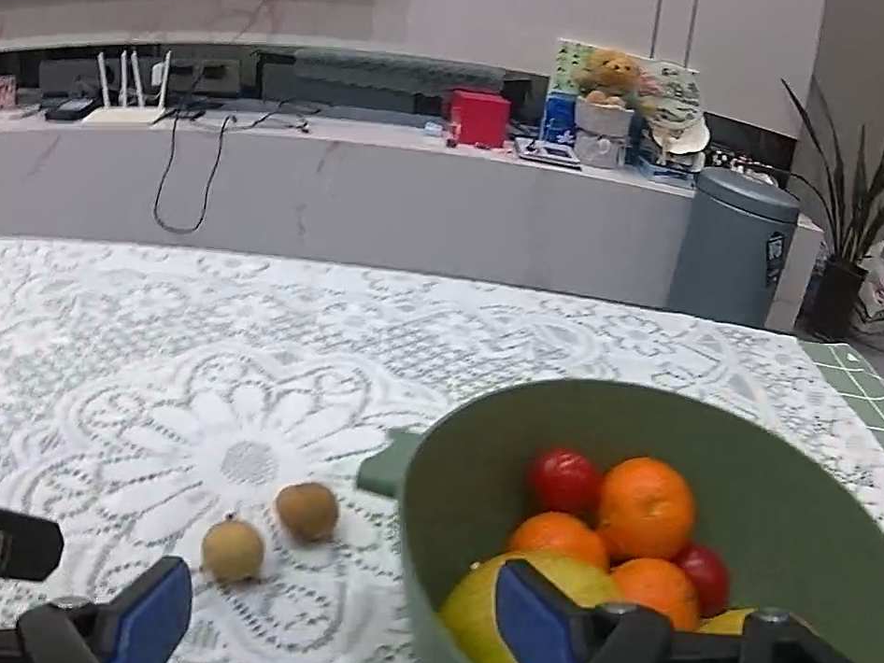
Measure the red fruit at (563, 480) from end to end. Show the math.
Physical size ≈ 2.6 cm
Endpoints: (560, 511), (568, 449)
Size in pixels = √((568 − 560)² + (511 − 449)²) = 63 px
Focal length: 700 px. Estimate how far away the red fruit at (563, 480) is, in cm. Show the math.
Depth = focal length × physical size ÷ size in pixels = 700 × 2.6 ÷ 63 = 28.9 cm
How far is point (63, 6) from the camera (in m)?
1.556
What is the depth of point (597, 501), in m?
0.276
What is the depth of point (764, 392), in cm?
46.1
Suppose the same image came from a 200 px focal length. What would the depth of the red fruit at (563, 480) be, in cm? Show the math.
Depth = focal length × physical size ÷ size in pixels = 200 × 2.6 ÷ 63 = 8.3 cm
